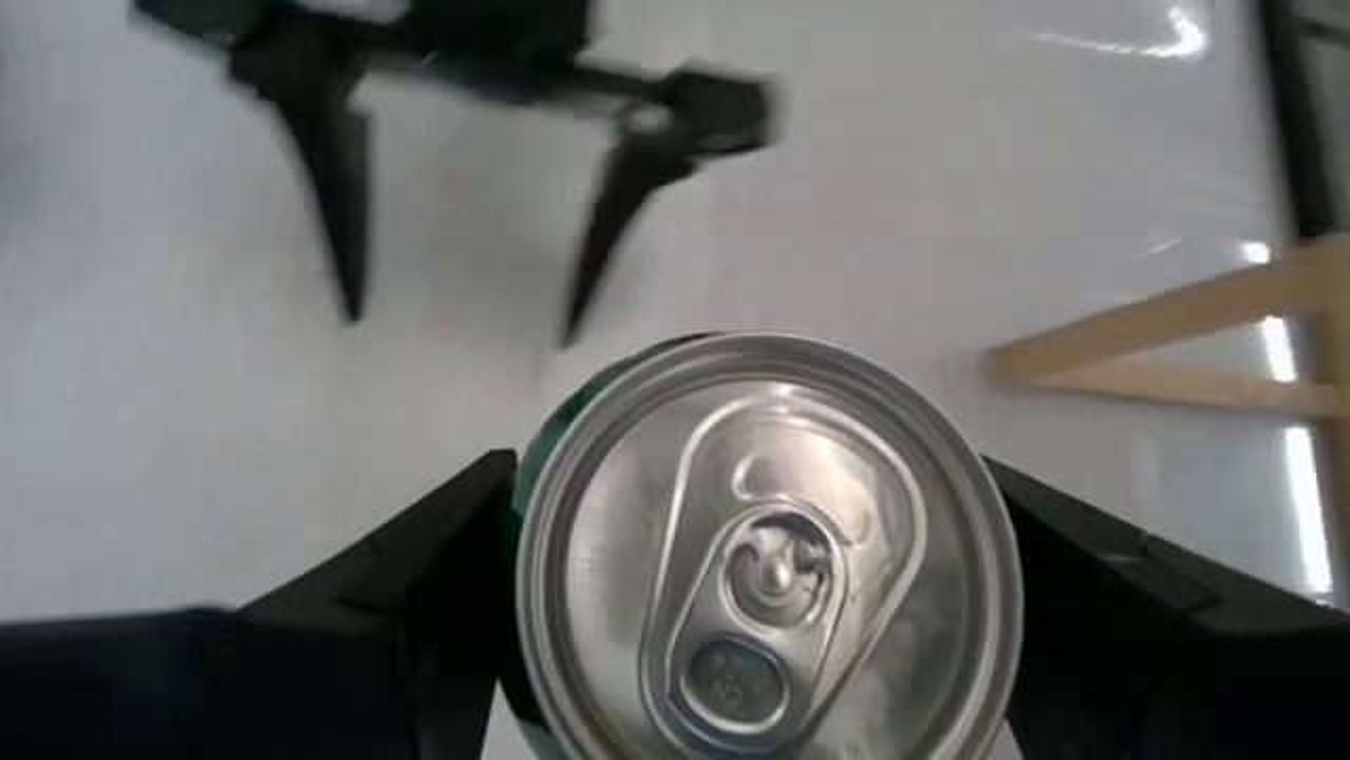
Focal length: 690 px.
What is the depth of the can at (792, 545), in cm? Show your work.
Real size ≈ 6.0 cm
Endpoints: (520, 547), (1013, 544)
Size in the image = √((1013 − 520)² + (547 − 544)²) = 493 px
Depth = focal length × real size ÷ size in the image = 690 × 6.0 ÷ 493 = 8.4 cm
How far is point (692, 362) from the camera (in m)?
0.090
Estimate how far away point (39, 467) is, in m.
0.231
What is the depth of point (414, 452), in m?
0.267
